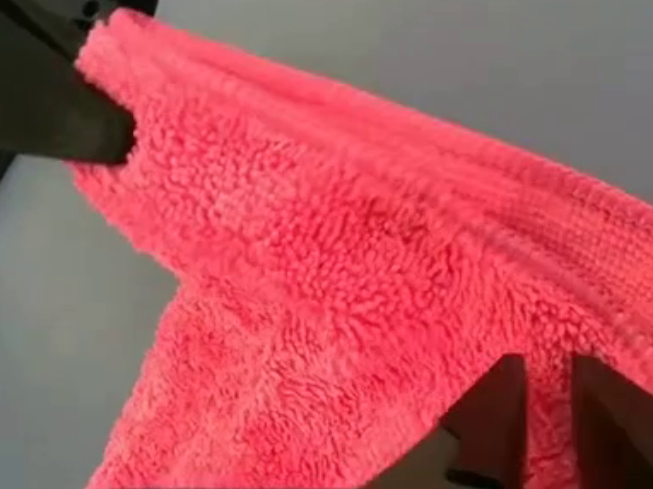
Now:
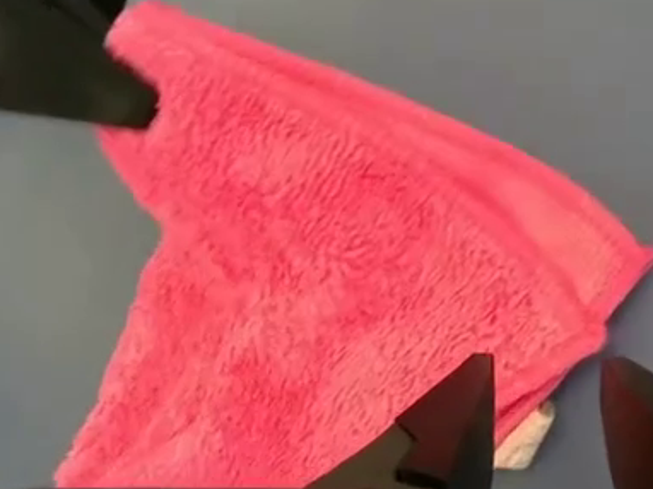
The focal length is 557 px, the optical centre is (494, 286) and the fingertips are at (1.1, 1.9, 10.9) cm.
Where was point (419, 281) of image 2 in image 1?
[459, 338]
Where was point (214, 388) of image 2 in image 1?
[225, 458]
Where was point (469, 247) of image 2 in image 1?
[518, 296]
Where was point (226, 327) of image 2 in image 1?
[244, 380]
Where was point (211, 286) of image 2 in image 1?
[229, 335]
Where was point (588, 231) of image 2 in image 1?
out of view
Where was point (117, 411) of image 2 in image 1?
[121, 474]
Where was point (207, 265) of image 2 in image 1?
[224, 315]
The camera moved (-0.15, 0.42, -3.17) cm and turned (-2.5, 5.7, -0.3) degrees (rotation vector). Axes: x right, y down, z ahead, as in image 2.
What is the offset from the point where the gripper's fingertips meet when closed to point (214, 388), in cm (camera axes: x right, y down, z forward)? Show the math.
Same point in image 1: (225, 458)
Lens distortion: small
Without the rotation = (225, 458) rotated by (2.5, -5.7, 0.3) degrees = (156, 439)
Shift in x = 156 - 214 = -58 px
Pixels from centre = 156 - 494 = -338 px
Depth = (focal length * move right - pixels from centre * move ahead) / shift = (557 * (-0.15) - (-338) * (-3.17)) / (-58) = (-83.55 - 1071.46) / (-58) = -1155.01 / (-58) = 19.9 cm
Right of the camera = (x - centre x) * depth / focal length = (214 - 494) * 19.9 / 557 = -10.0 cm
Down from the camera = (y - centre y) * depth / focal length = (388 - 286) * 19.9 / 557 = 3.6 cm
From the fingertips = (right, down, depth) - fingertips = (-10.0, 3.6, 19.9) - (1.1, 1.9, 10.9) = (-11.1, 1.7, 9.0) cm
Between the fingers? no
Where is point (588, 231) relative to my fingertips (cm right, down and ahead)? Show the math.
Same point in image 1: out of view, so can't triangulate
Depth ~ 15.0 cm
Right of the camera = (x - centre x) * depth / focal length = (588 - 494) * 15.0 / 557 = 2.5 cm
Down from the camera = (y - centre y) * depth / focal length = (231 - 286) * 15.0 / 557 = -1.5 cm
From the fingertips = (right, down, depth) - fingertips = (2.5, -1.5, 15.0) - (1.1, 1.9, 10.9) = (1.4, -3.4, 4.1) cm
Between the fingers? no
